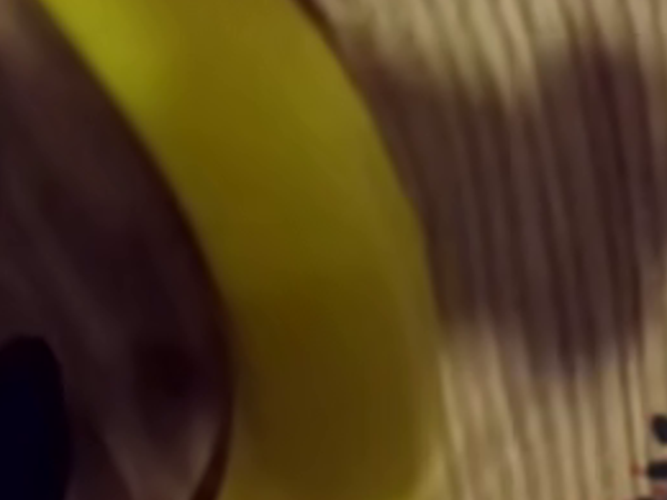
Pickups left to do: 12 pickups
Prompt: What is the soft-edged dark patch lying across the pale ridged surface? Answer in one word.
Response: Shadow

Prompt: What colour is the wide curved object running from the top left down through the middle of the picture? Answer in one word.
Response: Yellow

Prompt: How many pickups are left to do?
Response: There are 12 pickups left to do.

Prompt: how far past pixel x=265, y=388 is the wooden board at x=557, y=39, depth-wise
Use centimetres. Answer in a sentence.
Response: The depth gap between pixel x=265, y=388 and the farther wooden board at x=557, y=39 is 2.2cm.

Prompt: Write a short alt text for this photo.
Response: A blurry close-up of a curved yellow object against a pale, ridged surface with dark shadows.

